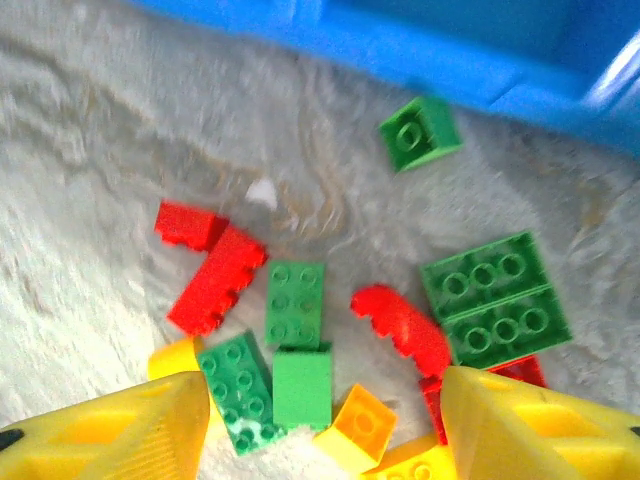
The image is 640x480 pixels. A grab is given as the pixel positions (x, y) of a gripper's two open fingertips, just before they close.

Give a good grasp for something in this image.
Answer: [[426, 242], [479, 388]]

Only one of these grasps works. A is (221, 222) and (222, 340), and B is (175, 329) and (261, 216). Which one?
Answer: B

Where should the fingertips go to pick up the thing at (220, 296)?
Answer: [[178, 285], [267, 286]]

